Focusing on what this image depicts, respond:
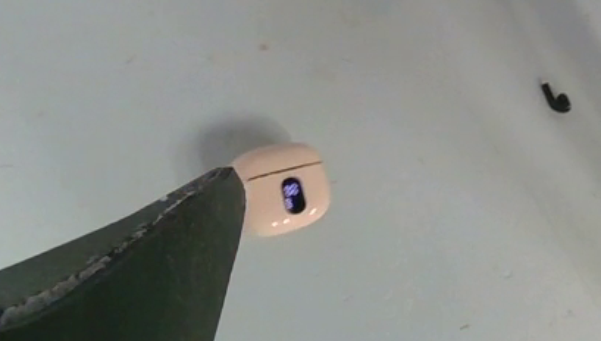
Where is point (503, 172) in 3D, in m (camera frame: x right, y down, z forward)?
(0.147, 0.003, 0.447)

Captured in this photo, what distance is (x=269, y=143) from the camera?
0.358 m

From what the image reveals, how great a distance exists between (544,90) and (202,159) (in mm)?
298

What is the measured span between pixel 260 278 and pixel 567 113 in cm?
31.0

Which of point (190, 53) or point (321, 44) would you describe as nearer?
point (190, 53)

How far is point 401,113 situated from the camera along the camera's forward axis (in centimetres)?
40.9

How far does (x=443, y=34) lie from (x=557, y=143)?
0.450 feet

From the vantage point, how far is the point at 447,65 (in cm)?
44.1

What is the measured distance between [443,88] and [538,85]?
0.112m

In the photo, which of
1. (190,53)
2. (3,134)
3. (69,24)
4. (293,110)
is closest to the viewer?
(3,134)

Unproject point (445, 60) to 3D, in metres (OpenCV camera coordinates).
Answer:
(0.104, -0.078, 0.442)

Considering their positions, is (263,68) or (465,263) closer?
(263,68)

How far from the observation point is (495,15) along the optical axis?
483 millimetres

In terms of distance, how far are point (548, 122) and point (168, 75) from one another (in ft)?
1.000

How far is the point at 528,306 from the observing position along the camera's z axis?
0.431 meters

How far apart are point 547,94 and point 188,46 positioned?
0.297m

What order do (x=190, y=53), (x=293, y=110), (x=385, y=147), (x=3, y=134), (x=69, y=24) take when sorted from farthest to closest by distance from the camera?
(x=385, y=147) → (x=293, y=110) → (x=190, y=53) → (x=69, y=24) → (x=3, y=134)

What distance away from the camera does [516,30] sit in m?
0.492

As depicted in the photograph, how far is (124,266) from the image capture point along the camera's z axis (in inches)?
4.06

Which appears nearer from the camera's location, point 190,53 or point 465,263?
point 190,53

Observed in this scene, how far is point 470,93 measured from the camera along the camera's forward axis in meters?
0.448

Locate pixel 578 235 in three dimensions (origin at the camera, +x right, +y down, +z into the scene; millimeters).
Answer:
(217, 53, 475)

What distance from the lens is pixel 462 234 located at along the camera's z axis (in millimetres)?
414
